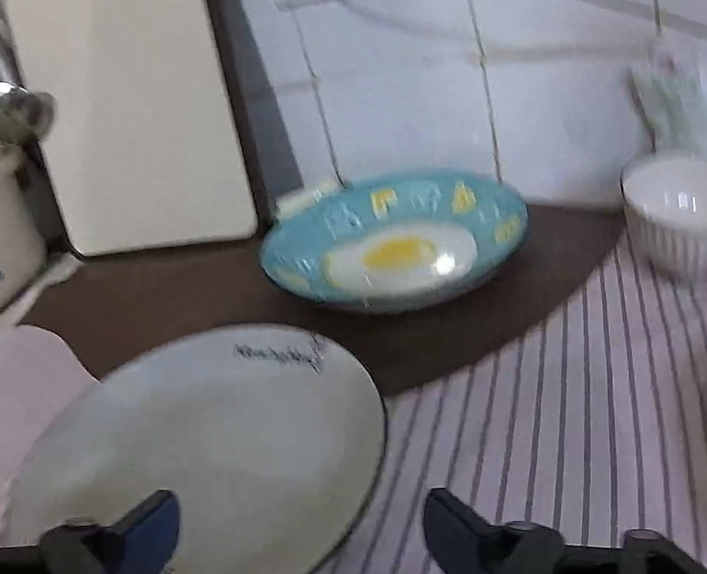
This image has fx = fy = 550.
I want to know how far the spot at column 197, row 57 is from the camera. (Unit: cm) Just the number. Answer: 45.6
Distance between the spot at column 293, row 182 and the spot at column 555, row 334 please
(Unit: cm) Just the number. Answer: 32.5
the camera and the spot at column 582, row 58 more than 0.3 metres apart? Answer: yes
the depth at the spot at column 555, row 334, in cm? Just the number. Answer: 31.6
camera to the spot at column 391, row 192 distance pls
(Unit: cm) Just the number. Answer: 49.0
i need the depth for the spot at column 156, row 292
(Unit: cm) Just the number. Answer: 47.9
